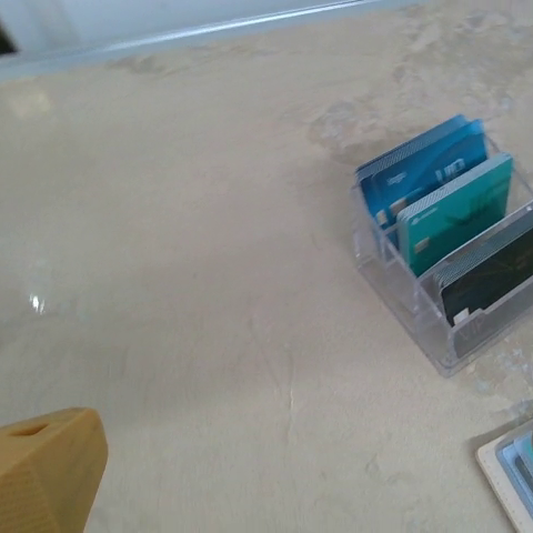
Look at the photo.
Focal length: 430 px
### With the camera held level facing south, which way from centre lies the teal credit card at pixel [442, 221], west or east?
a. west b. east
a

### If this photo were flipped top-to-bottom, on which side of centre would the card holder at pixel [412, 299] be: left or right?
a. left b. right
b

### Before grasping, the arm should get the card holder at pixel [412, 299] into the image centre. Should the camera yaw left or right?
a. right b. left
a

